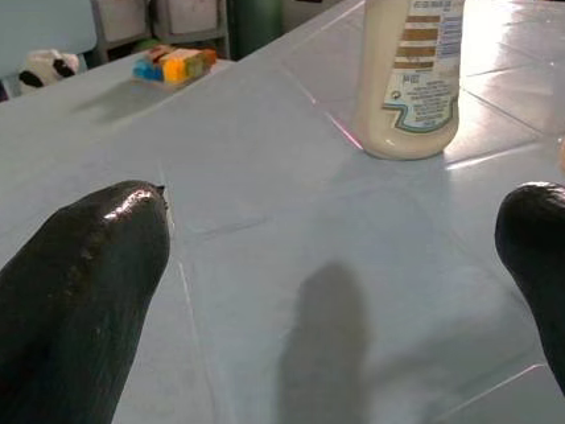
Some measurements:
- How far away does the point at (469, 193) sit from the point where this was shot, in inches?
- 10.2 in
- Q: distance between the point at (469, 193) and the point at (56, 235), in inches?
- 8.7 in
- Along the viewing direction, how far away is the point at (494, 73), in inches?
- 16.7 in
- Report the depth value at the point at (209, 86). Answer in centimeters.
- 39.2 cm
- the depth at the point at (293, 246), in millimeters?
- 223 mm
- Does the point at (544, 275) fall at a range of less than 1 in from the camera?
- No
